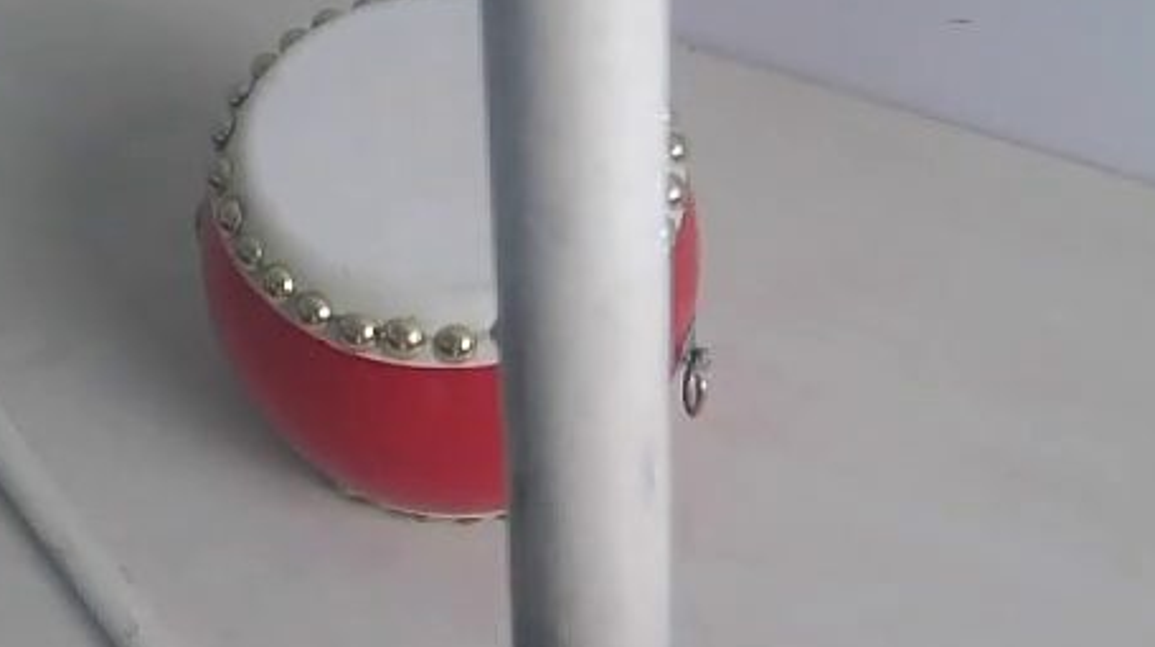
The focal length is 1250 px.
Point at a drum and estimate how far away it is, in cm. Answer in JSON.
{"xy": [346, 211], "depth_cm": 30.2}
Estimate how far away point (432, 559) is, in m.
0.374
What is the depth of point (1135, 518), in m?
0.391
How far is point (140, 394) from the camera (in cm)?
39.7
